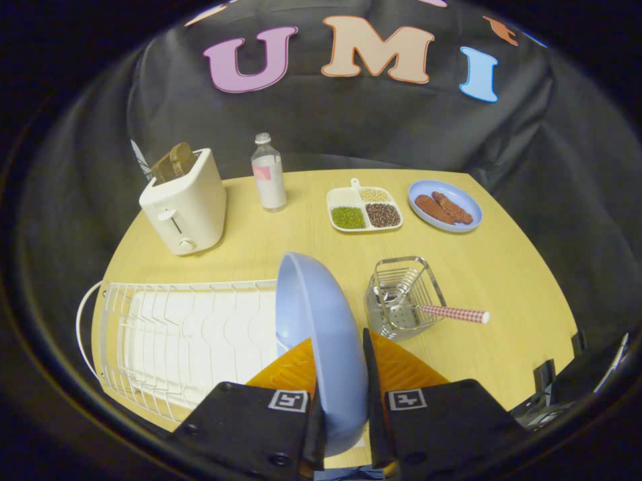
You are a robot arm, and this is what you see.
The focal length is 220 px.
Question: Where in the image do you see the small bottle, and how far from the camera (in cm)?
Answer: column 269, row 174, 43 cm

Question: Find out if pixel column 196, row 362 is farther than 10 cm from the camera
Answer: Yes.

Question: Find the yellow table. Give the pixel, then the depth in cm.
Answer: column 505, row 267, 37 cm

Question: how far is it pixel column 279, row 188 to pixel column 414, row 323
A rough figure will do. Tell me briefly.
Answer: ~40 cm

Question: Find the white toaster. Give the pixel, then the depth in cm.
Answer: column 185, row 204, 32 cm

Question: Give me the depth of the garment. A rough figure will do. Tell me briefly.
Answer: The camera can't see the garment from here.

